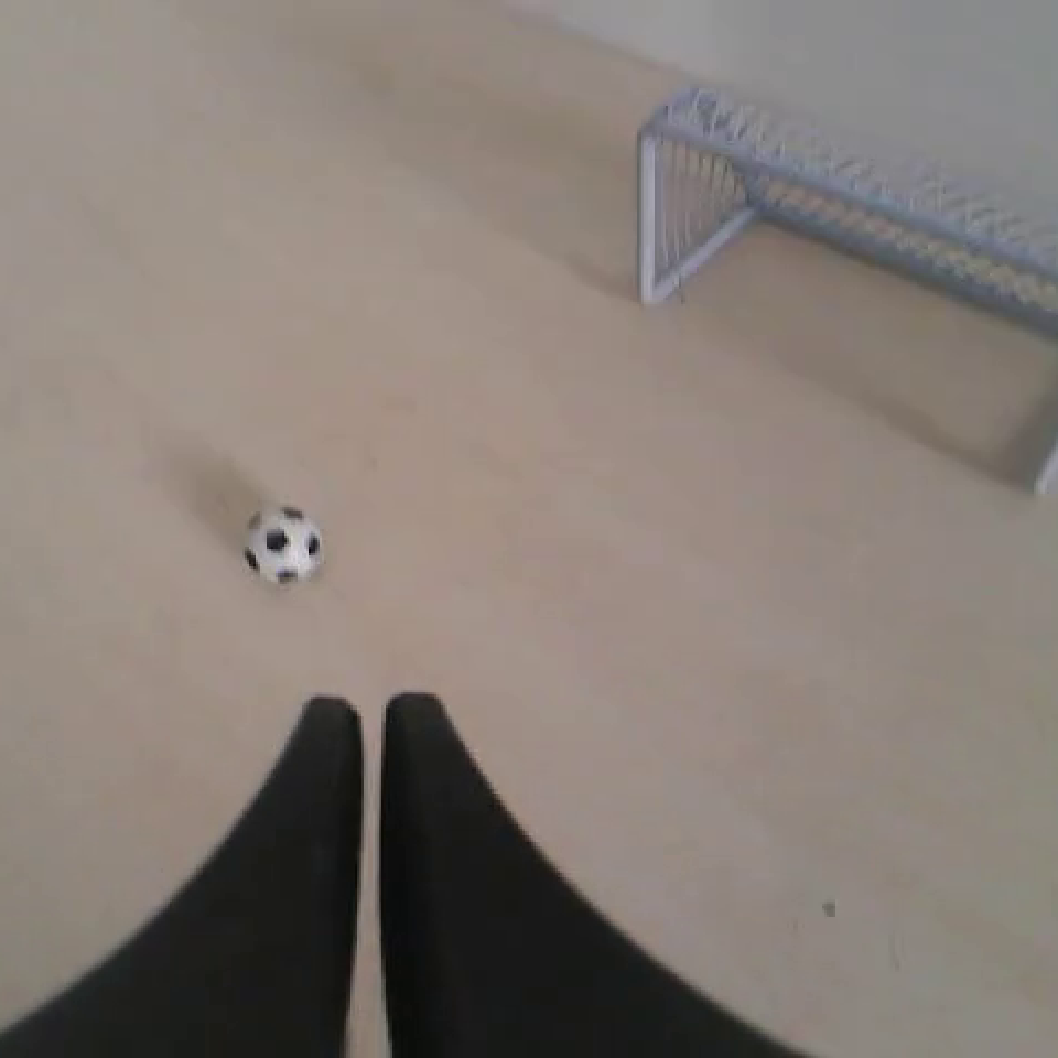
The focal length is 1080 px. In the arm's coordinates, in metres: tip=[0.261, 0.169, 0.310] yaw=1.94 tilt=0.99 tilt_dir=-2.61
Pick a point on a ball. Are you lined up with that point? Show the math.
Ball: pixel (283, 545)
Spot straight below the gripper: below the image
Error right in the image: about -0.105 m
Error up in the image: about 0.221 m
Image right, in the arm's axes = (cos(yaw), sin(yaw)) = (cos(1.94), sin(1.94)) = (-0.361, 0.933)
Image up, in the arm's axes = (-sin(yaw), cos(yaw)) = (-0.933, -0.361)
Move = error right * image right + error up * image up = -0.105 * (-0.361, 0.933) + 0.221 * (-0.933, -0.361) = (-0.168, -0.178) m
Target = tip + move = (0.261, 0.169) + (-0.168, -0.178) = (0.093, -0.009) m
Distance to move = sqrt((-0.168)^2 + (-0.178)^2) = 0.245 m
Lined up (within 0.02 m)? 0.245 >= 0.02, so no
